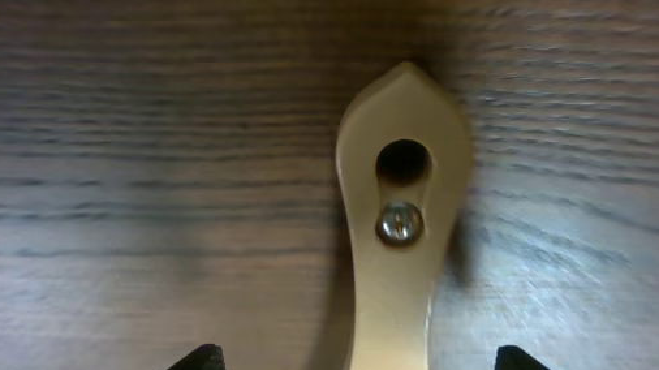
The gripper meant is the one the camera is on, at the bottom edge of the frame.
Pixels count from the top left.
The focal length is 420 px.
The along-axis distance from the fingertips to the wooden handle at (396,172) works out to 0.7 centimeters.
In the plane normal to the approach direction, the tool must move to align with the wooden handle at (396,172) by 0.8 centimeters right and 4.4 centimeters up.
